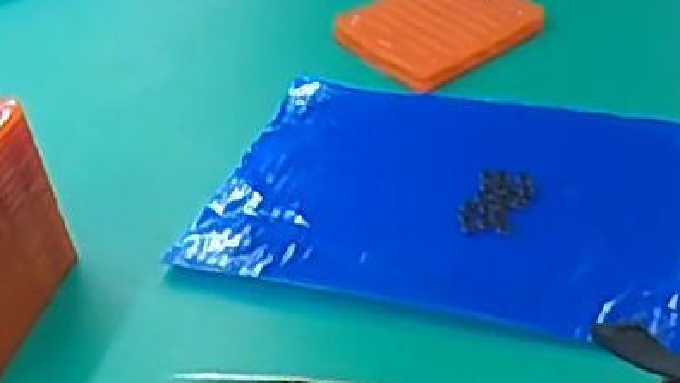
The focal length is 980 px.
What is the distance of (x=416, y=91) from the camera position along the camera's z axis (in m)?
0.499

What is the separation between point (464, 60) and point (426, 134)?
63 mm

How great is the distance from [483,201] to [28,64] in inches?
12.31

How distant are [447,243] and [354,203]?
4.9cm

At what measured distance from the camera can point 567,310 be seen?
0.367 m

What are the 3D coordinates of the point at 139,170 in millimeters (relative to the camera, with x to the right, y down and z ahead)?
(-102, -11, 521)

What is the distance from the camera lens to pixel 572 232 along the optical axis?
16.07 inches

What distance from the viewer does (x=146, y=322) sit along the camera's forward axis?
1.361ft

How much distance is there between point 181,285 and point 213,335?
3.4 cm

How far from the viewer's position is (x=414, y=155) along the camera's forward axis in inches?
18.09

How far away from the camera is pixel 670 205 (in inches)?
16.11

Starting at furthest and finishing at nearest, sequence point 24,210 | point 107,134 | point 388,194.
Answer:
1. point 107,134
2. point 388,194
3. point 24,210

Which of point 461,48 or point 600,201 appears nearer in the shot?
point 600,201

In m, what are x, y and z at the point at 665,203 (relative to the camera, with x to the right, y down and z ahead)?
(0.139, 0.005, 0.410)

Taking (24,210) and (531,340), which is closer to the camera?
(531,340)

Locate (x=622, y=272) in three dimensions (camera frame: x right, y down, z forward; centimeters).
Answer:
(11.2, 3.2, 38.2)

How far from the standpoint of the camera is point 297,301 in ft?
1.300

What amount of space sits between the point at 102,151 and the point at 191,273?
0.476ft

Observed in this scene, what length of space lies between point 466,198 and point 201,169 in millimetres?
162

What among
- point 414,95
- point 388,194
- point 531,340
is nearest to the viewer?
point 531,340

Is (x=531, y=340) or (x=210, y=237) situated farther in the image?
(x=210, y=237)

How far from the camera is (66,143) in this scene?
55.0 centimetres

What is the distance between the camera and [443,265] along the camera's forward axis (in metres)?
0.401
